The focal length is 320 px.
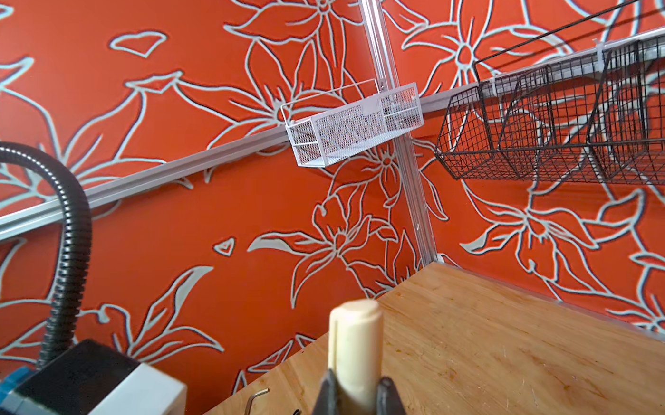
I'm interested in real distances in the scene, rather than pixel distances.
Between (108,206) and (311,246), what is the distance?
1.263 ft

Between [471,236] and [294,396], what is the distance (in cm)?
50.7

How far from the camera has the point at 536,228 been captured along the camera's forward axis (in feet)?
1.932

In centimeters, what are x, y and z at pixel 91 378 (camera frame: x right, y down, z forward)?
(-8.5, 5.7, 12.0)

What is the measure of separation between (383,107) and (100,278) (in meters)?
0.581

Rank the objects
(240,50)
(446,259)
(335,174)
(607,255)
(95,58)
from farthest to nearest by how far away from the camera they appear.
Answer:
(446,259)
(335,174)
(240,50)
(95,58)
(607,255)

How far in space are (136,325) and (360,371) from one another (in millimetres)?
661

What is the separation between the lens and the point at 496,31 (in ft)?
1.733

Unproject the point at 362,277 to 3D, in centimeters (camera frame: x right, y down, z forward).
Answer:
(8.2, 17.1, 82.5)

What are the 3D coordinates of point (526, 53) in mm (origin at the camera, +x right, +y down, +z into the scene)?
(314, -233, 494)

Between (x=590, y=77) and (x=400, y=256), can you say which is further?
(x=400, y=256)

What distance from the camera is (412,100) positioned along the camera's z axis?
0.647 metres

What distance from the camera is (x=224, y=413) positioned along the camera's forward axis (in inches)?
23.95

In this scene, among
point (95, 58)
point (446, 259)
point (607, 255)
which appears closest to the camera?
point (607, 255)

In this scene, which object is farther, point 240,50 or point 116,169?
point 240,50

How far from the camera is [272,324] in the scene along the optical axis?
725mm

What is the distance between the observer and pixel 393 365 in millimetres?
569

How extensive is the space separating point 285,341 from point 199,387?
18.6cm

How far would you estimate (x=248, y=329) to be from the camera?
27.70 inches

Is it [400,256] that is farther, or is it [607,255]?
[400,256]

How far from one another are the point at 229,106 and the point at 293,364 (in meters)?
0.510

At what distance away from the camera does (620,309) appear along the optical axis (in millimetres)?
497

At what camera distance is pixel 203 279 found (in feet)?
2.154
